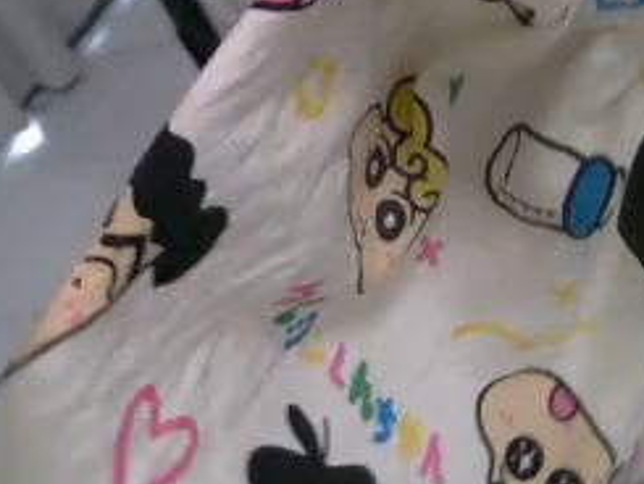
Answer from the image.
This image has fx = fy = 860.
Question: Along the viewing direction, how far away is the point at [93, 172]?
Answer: ~62.2 inches

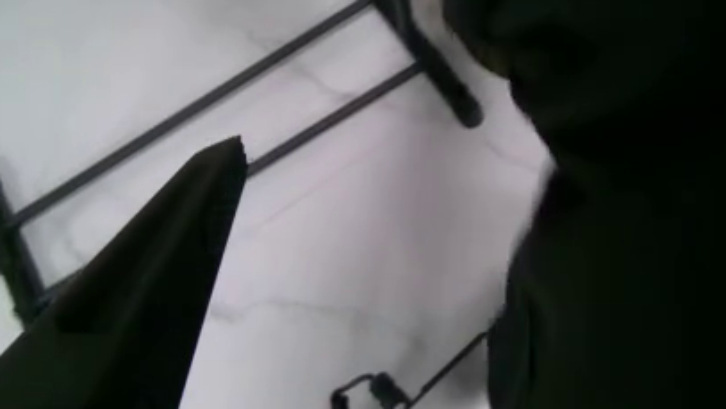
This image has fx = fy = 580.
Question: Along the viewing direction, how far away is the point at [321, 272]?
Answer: ~34.7 inches

